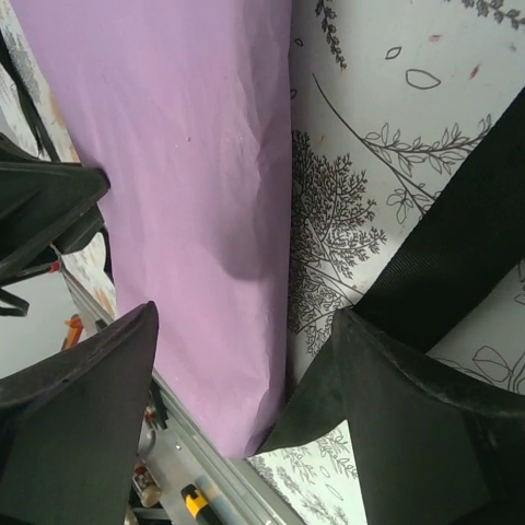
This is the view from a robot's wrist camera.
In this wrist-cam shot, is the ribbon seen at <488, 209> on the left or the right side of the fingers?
It's right for the ribbon seen at <488, 209>.

